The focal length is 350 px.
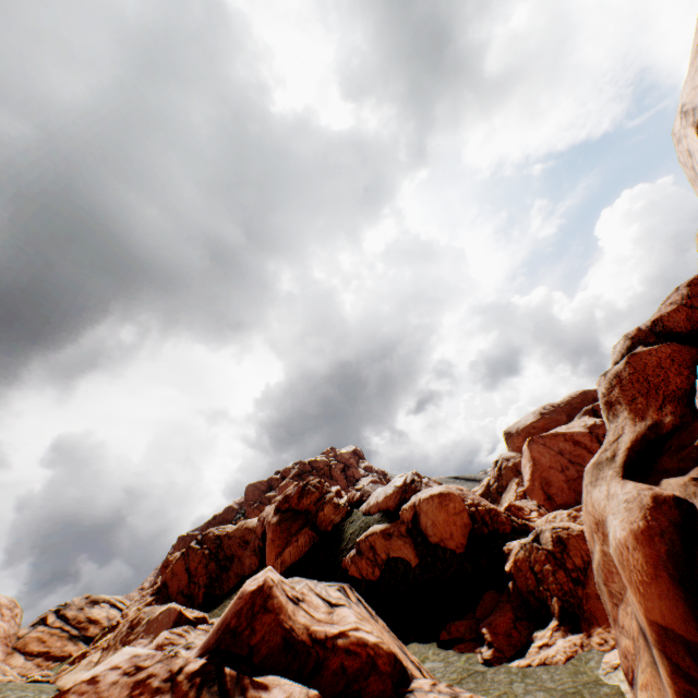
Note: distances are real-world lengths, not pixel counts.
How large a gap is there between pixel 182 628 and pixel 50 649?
164 feet

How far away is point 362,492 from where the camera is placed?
47.4 meters

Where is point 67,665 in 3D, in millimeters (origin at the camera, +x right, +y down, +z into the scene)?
(-37589, 42242, 46531)

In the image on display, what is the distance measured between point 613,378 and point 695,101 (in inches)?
358

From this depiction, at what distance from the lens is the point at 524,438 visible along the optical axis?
230 feet

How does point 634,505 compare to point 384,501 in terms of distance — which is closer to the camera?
point 634,505

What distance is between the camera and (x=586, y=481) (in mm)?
11086

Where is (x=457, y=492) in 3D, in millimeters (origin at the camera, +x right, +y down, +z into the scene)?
(11194, 14794, 36000)

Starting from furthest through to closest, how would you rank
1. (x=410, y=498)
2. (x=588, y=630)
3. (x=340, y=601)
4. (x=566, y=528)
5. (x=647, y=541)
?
(x=410, y=498), (x=566, y=528), (x=588, y=630), (x=340, y=601), (x=647, y=541)

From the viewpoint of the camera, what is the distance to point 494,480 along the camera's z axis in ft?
231

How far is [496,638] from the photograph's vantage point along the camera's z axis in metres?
20.8

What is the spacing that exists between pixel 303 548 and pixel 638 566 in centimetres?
4532

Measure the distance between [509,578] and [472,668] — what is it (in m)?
7.31

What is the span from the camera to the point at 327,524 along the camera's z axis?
150 ft

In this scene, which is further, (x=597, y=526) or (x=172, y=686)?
(x=597, y=526)

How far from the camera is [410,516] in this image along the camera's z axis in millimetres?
33438

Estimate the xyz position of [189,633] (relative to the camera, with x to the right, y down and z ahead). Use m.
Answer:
(-14.91, 26.51, 32.56)

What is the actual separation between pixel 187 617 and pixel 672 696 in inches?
1661

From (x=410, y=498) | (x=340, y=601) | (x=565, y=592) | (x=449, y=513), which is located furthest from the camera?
(x=410, y=498)

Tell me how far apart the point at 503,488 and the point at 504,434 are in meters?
11.4

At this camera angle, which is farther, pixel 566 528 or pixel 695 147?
pixel 566 528

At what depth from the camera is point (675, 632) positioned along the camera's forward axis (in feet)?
20.1

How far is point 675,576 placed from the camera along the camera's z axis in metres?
6.41
